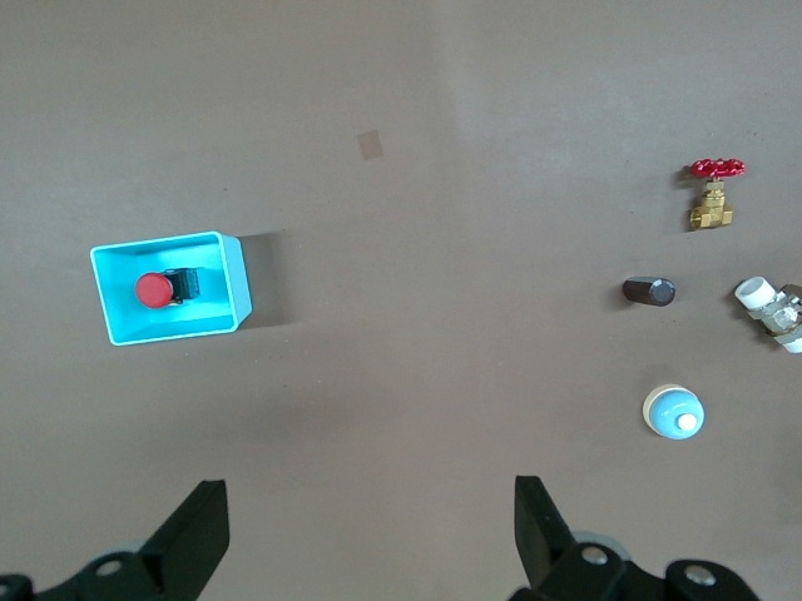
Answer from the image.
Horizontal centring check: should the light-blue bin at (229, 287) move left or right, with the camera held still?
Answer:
right
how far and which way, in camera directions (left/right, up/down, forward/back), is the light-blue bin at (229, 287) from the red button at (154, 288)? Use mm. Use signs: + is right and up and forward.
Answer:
+76, +2, +10
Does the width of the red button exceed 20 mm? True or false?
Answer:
true
